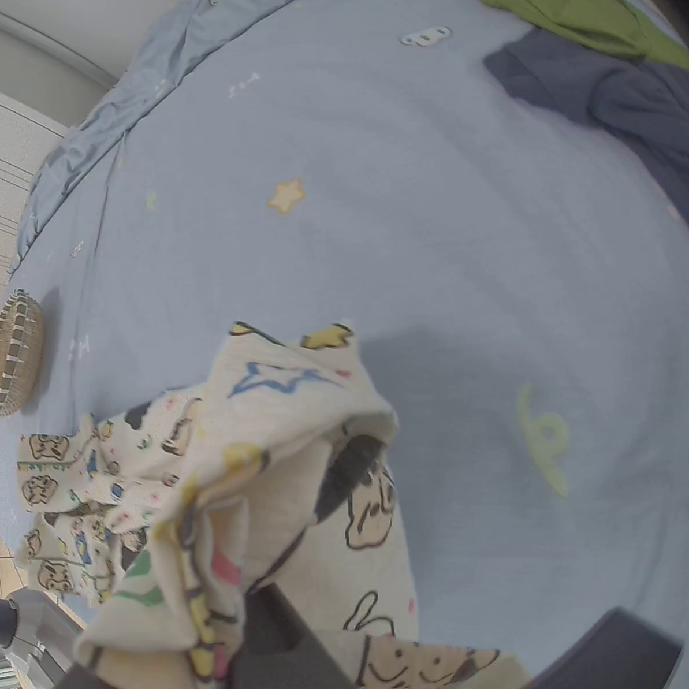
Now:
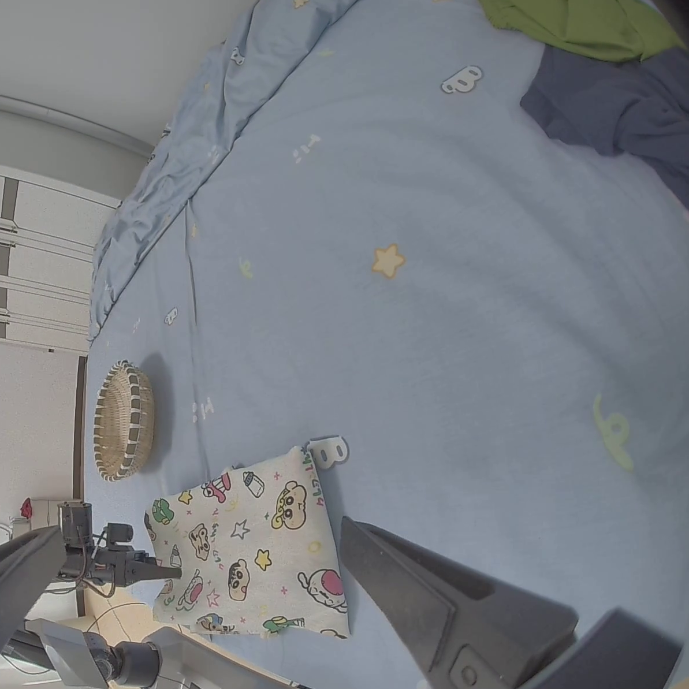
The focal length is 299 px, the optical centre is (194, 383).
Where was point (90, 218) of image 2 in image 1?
[36, 143]
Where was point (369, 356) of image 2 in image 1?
[242, 298]
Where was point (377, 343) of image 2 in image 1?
[253, 284]
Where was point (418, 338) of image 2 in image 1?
[298, 281]
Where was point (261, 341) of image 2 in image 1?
[143, 276]
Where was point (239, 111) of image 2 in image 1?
[197, 48]
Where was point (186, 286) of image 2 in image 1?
[97, 217]
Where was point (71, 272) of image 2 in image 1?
[7, 199]
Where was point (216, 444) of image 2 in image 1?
[84, 386]
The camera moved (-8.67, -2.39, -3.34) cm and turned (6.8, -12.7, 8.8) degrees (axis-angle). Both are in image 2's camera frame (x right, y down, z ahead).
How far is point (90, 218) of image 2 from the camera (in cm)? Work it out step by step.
In image 1: (36, 143)
Lens distortion: too large to triangulate
Depth by eye ≈ 126.8 cm
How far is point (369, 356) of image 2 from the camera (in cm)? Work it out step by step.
In image 1: (242, 298)
Lens distortion: too large to triangulate
Depth by eye ≈ 25.8 cm
